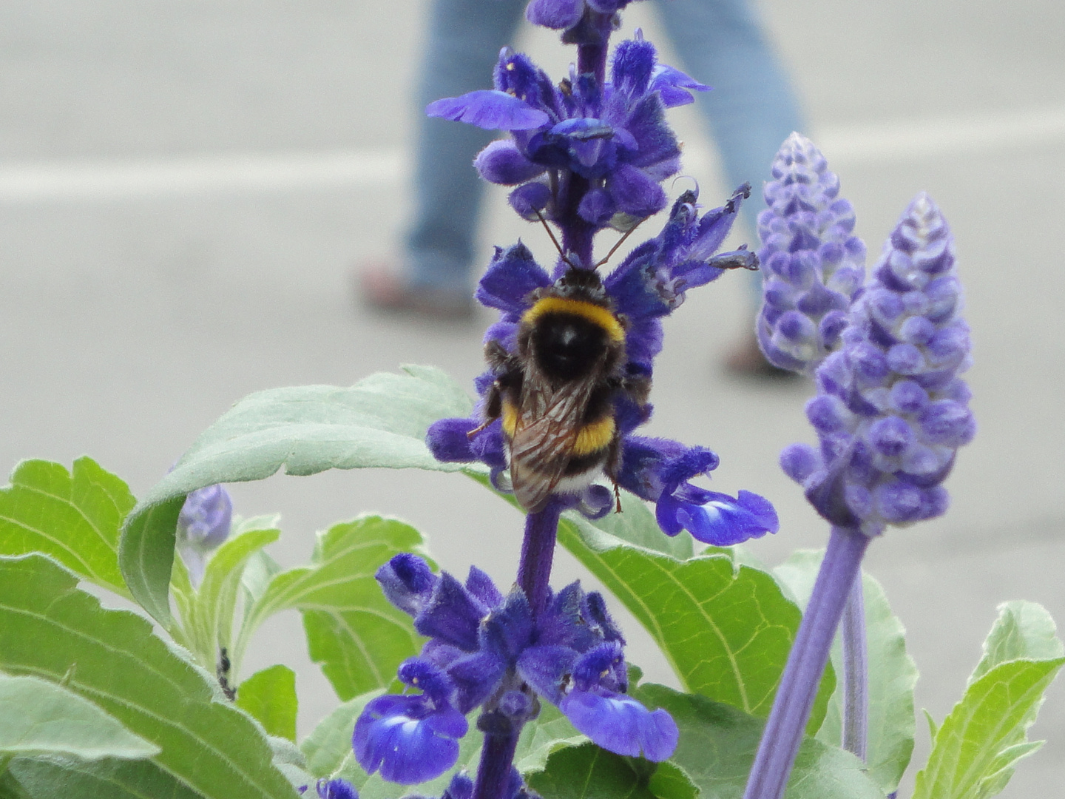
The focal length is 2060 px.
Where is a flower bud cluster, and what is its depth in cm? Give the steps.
Position in the image: (893, 389)
Opposite edges: (861, 527), (934, 203)
Apparent span = √((934 - 861)² + (527 - 203)²) = 332 px
Physical span ≈ 2.4 cm
Distance from the camera = focal length · physical span / apparent span = 2060 · 2.4 / 332 = 14.9 cm
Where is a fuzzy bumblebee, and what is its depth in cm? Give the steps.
Position in the image: (561, 390)
Opposite edges: (540, 510), (578, 266)
Apparent span = √((578 - 540)² + (510 - 266)²) = 247 px
Physical span ≈ 2.1 cm
Distance from the camera = focal length · physical span / apparent span = 2060 · 2.1 / 247 = 17.5 cm
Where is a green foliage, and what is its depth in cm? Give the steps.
Position in the image: (290, 447)
Opposite edges: (123, 536), (447, 376)
Apparent span = √((447 - 123)² + (536 - 376)²) = 361 px
Physical span ≈ 3.1 cm
Distance from the camera = focal length · physical span / apparent span = 2060 · 3.1 / 361 = 17.7 cm
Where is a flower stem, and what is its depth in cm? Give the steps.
Position in the image: (854, 673)
Opposite edges: (854, 580), (859, 757)
Apparent span = √((859 - 854)² + (757 - 580)²) = 177 px
Physical span ≈ 1.5 cm
Distance from the camera = focal length · physical span / apparent span = 2060 · 1.5 / 177 = 17.5 cm
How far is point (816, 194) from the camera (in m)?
0.180
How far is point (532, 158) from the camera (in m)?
0.162
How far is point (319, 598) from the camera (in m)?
0.218
